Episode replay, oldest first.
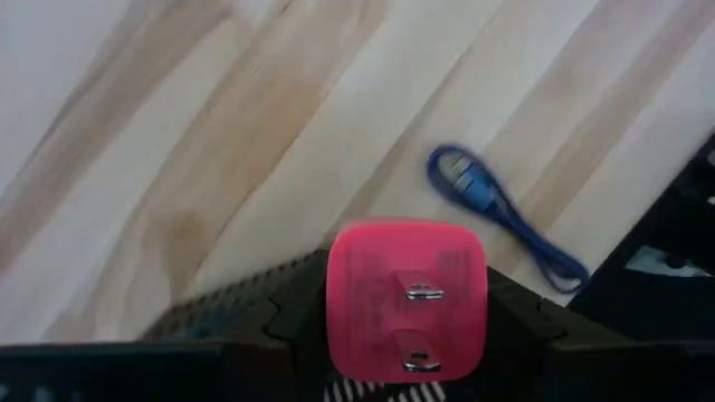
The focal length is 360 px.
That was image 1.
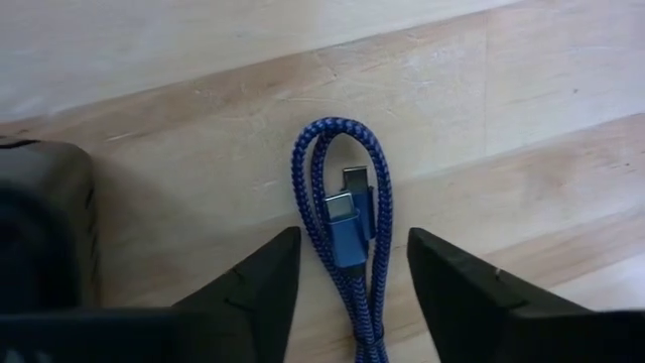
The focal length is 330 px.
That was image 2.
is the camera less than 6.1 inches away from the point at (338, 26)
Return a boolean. True
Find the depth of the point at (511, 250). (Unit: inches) 5.1
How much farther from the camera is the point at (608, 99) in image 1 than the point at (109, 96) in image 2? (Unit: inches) 5.7
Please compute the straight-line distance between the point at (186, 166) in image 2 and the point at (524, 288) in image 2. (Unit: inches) 3.3
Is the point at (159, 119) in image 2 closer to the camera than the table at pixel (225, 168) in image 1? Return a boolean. True
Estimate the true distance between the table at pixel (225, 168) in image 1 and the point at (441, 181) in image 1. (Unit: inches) 4.5
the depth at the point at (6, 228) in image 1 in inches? 6.2
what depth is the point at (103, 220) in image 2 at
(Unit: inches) 3.5
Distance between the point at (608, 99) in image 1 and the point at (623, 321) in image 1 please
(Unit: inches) 6.7
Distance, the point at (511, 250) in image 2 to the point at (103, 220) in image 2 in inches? 5.6
